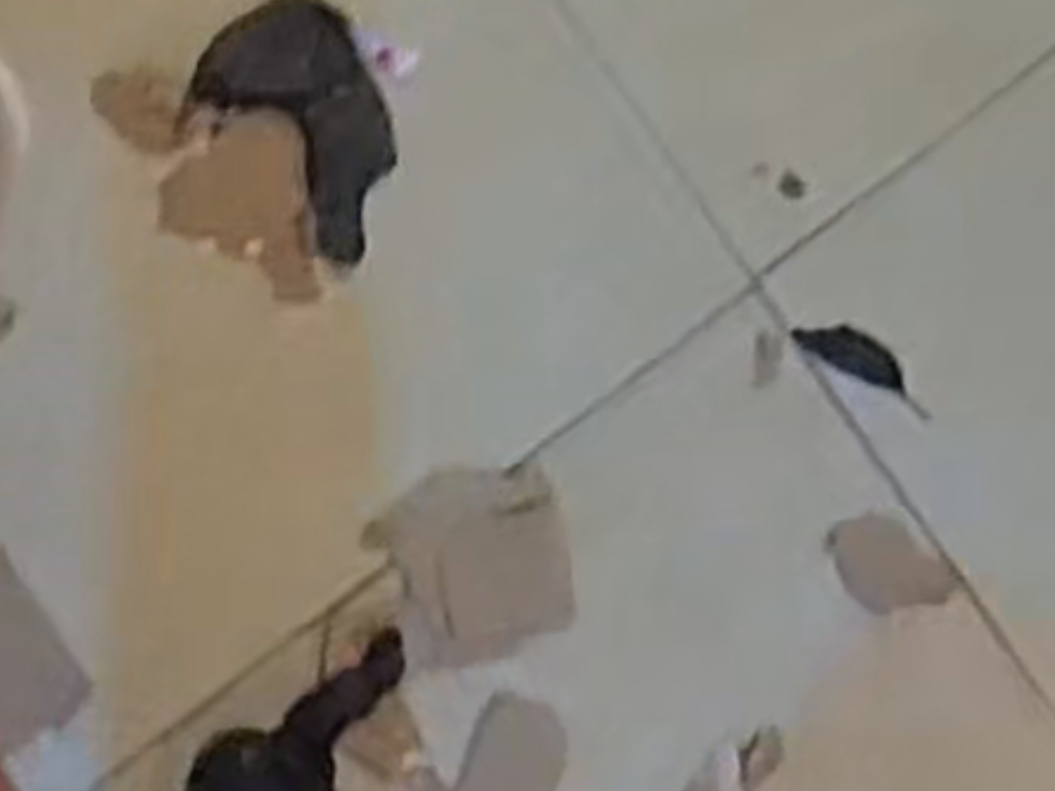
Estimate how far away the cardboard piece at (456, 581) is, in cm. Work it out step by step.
Endpoints: (436, 470), (514, 653)
Physical size ≈ 12.5 cm
Size in pixels = √((514 - 436)² + (653 - 470)²) = 199 px
Focal length ≈ 1830 px
Depth = focal length × physical size / size in pixels = 1830 × 12.5 / 199 = 114.9 cm
